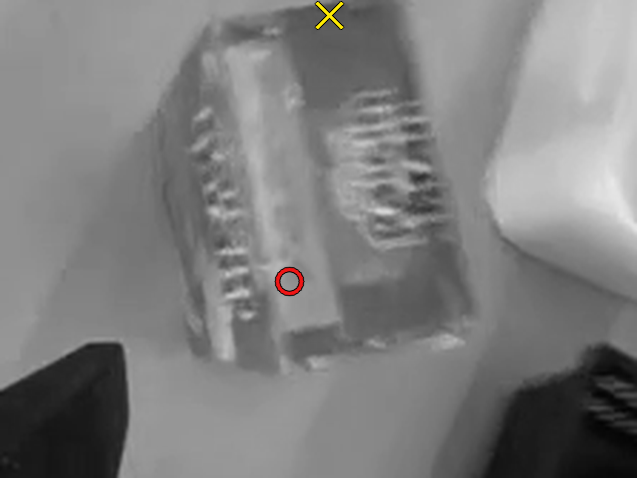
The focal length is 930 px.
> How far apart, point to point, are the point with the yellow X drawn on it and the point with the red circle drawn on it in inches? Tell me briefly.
Around 2.1 inches, point to point.
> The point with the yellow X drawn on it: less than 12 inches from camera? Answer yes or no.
yes
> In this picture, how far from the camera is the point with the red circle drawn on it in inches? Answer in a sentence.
The point with the red circle drawn on it sits about 6.9 inches away.
